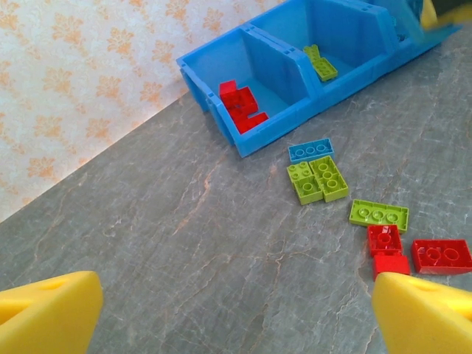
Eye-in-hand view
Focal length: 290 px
Along where the gripper points, the separation between its tips and the green brick at pixel 366,213 is 0.25 m.
The red lego at pixel 439,257 lies ahead of the gripper tips, along the gripper axis, by 0.17 m.
Compared with the jaws, the green brick at pixel 366,213 is off to the right.
The forward offset of the blue brick at pixel 308,151 from the gripper's fingertips along the tool axis is 0.35 m.
The side offset from the fingertips to the red lego at pixel 439,257 works out to 0.21 m right.
